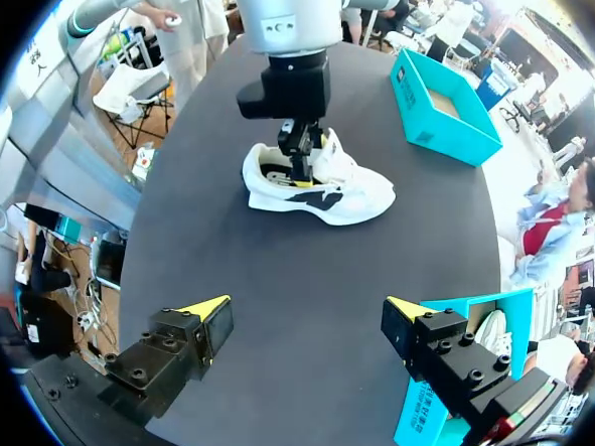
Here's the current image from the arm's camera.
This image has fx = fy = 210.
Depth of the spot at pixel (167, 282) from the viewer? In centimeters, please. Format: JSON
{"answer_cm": 35.0}
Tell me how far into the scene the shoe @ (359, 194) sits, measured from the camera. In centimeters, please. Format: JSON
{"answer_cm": 34.8}
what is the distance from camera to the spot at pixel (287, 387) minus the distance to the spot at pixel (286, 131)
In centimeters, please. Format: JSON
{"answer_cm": 7.7}
